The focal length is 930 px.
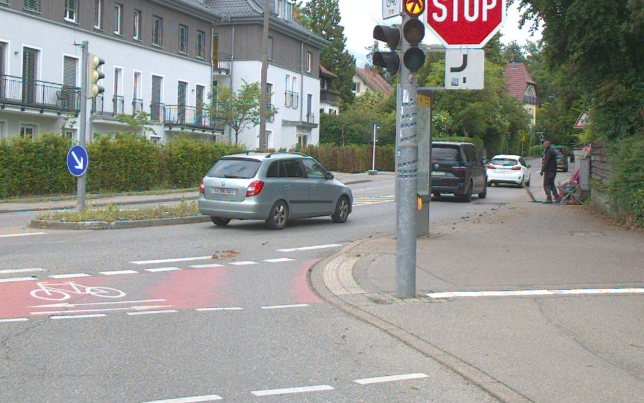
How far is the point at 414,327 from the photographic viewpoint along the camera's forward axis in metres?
8.45

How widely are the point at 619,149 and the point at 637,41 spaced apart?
2.61m

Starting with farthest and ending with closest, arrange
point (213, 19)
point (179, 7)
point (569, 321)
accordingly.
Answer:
point (213, 19) → point (179, 7) → point (569, 321)

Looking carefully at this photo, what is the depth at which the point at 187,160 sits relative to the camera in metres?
37.8

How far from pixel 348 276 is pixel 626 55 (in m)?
11.6

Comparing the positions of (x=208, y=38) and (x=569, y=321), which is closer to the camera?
(x=569, y=321)

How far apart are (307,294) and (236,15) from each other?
2020 inches

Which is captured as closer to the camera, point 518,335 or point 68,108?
point 518,335

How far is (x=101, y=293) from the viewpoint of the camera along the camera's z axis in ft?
33.3

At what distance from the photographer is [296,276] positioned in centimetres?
1199

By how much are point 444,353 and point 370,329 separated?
1.02 m

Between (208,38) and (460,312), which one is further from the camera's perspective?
(208,38)

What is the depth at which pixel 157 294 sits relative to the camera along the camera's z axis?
10.1 m

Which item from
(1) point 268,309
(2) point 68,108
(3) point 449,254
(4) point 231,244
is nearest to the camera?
(1) point 268,309

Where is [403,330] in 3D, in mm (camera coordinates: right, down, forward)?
(709, 1074, 8276)

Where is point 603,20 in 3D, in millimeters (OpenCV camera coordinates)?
(5968, -3655, 19787)

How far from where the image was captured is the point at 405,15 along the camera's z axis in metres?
10.2

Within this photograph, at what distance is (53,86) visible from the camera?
40.2m

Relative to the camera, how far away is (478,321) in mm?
8725

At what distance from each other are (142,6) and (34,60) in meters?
9.17

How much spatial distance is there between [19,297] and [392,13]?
4999 millimetres

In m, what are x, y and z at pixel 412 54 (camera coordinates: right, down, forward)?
(0.97, -1.50, 9.98)

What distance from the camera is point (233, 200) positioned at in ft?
58.9
